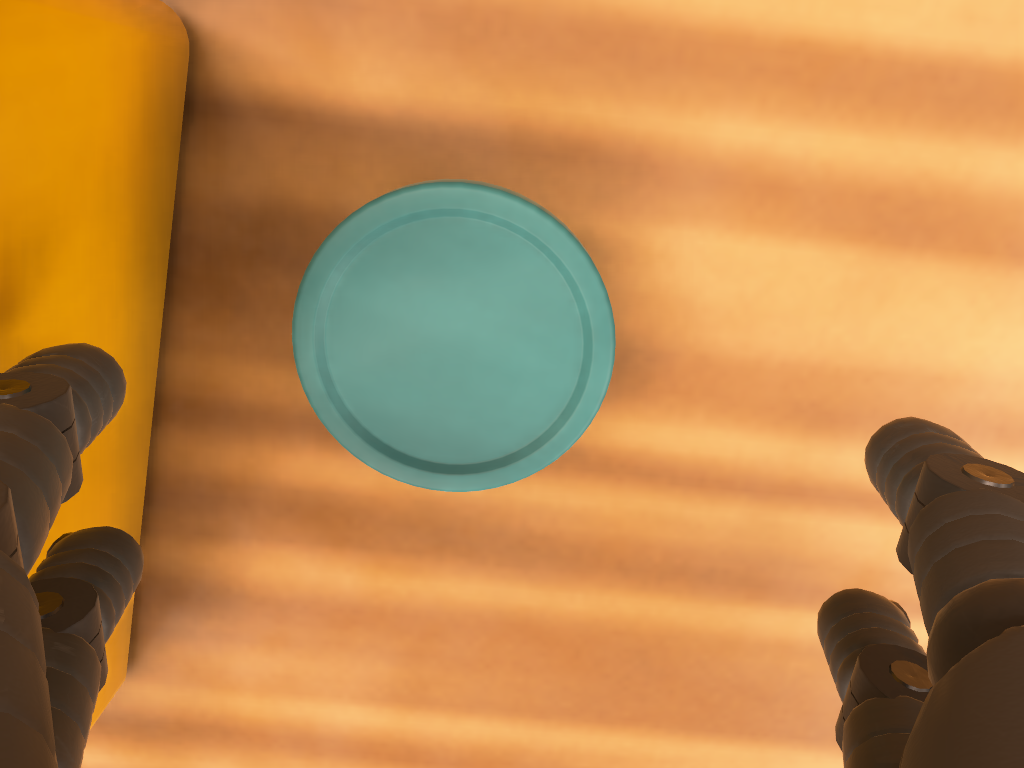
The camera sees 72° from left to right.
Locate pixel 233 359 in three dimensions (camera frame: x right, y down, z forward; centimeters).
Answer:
(-8.1, -0.7, 20.8)

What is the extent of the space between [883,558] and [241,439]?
207mm

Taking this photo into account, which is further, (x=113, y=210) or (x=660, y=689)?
(x=660, y=689)

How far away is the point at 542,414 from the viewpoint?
161mm

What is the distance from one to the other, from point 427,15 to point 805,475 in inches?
6.65

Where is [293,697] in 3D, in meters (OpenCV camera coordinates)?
(-0.077, 0.111, 0.252)

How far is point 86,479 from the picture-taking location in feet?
0.585

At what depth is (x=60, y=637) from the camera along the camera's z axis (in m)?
0.107

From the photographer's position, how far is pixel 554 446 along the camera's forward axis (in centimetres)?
16.1

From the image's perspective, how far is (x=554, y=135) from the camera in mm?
185

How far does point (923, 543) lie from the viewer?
0.095 meters

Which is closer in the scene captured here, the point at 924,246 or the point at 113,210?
the point at 113,210

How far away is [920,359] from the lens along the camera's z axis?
0.206 meters

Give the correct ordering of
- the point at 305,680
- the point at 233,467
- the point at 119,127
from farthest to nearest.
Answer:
the point at 305,680 → the point at 233,467 → the point at 119,127

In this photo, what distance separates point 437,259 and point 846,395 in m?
0.133

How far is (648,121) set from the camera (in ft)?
0.603

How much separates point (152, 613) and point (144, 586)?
1.1 cm

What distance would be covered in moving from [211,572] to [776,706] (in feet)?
0.656

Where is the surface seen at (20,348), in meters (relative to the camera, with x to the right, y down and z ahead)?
(-0.095, -0.007, 0.138)

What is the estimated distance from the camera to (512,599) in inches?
9.31

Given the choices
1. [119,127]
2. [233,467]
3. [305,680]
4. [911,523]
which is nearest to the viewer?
[911,523]

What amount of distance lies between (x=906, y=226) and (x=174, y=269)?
20.2cm
